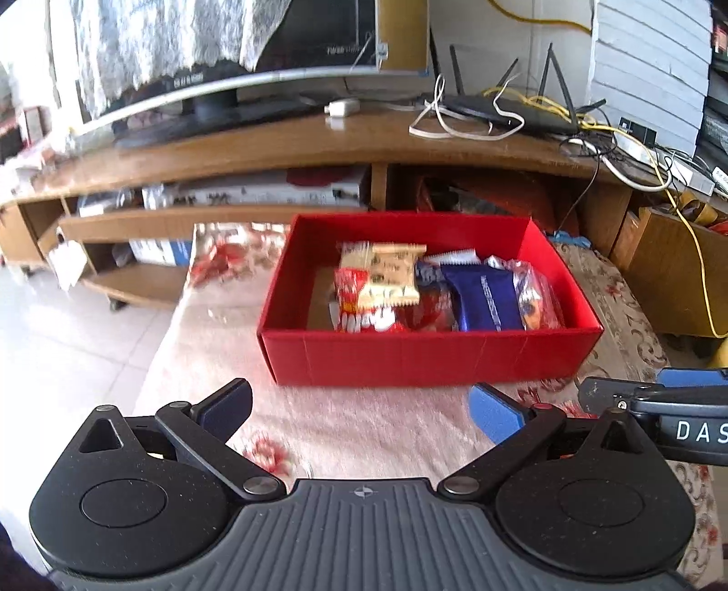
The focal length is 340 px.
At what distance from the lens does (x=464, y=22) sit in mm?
521

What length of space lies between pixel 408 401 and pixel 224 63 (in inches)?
25.20

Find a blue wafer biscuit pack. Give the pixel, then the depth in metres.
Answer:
(482,296), 0.291 metres

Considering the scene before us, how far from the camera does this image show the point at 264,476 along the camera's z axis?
0.209 feet

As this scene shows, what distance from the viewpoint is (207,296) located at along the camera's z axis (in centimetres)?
36.9

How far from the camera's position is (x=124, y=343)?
0.662 metres

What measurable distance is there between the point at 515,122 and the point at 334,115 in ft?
0.982

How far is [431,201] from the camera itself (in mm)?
471

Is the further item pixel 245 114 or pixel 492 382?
pixel 245 114

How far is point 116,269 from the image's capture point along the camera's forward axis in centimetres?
66.5

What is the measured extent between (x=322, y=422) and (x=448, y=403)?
105 millimetres

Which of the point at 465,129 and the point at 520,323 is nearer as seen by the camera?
the point at 520,323

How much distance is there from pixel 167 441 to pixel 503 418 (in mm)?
107

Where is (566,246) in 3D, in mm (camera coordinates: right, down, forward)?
(282, -84, 408)

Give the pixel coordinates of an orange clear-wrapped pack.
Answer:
(533,296)

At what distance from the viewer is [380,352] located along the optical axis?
0.242m

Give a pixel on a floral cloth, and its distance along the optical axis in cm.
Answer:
(364, 428), 25.7 cm

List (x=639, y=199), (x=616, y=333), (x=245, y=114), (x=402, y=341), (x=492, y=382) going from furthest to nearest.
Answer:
1. (x=245, y=114)
2. (x=639, y=199)
3. (x=616, y=333)
4. (x=492, y=382)
5. (x=402, y=341)

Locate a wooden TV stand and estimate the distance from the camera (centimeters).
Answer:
(296, 141), 40.5 centimeters

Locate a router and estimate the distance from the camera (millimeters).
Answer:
(543, 118), 453 millimeters

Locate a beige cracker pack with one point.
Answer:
[394,273]

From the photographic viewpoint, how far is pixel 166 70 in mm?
476

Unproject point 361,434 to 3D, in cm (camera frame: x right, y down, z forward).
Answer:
(-0.2, 10.0, 25.3)
